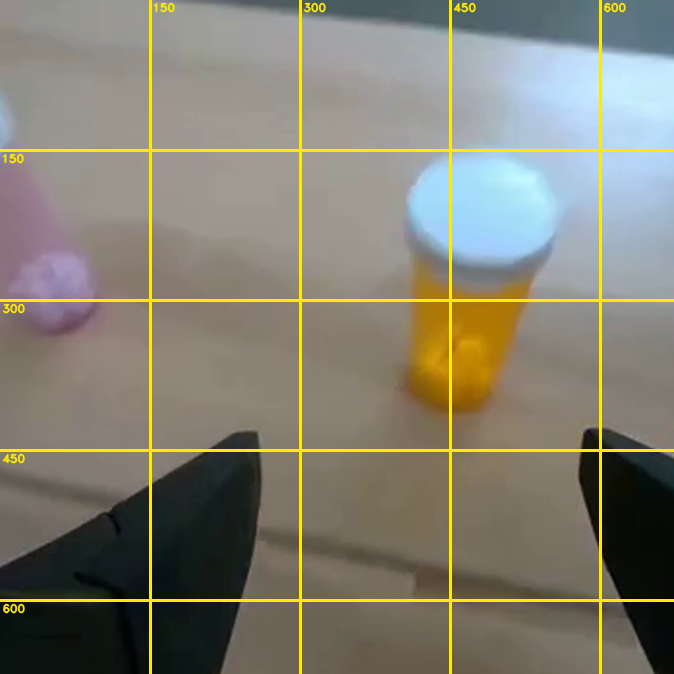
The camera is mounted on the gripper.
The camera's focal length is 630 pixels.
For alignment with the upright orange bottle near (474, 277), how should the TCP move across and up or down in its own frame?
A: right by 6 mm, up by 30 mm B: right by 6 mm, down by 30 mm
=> A
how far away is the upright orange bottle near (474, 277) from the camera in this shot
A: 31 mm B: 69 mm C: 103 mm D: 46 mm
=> C
